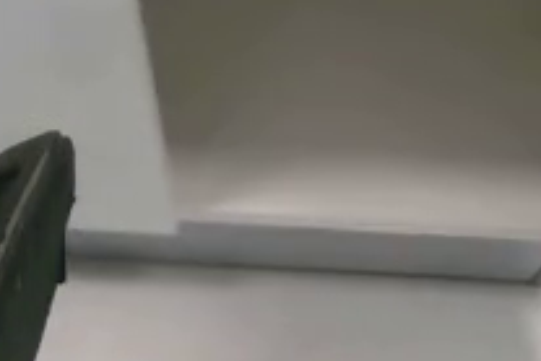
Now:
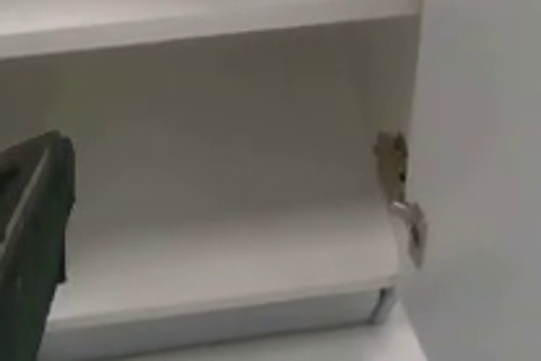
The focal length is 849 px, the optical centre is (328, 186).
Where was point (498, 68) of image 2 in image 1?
out of view
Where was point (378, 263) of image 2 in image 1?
out of view
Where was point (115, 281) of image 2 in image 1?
[323, 194]
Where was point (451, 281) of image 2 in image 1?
out of view
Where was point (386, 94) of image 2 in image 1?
out of view
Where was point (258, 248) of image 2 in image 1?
[451, 187]
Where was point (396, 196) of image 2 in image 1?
out of view
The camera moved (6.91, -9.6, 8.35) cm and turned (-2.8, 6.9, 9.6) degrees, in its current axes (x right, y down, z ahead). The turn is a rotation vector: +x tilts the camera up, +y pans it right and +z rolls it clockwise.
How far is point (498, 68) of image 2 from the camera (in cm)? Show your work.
In image 1: out of view, so can't triangulate
Estimated depth ≈ 39.7 cm
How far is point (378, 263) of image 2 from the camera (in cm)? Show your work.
In image 1: out of view, so can't triangulate
Estimated depth ≈ 67.1 cm
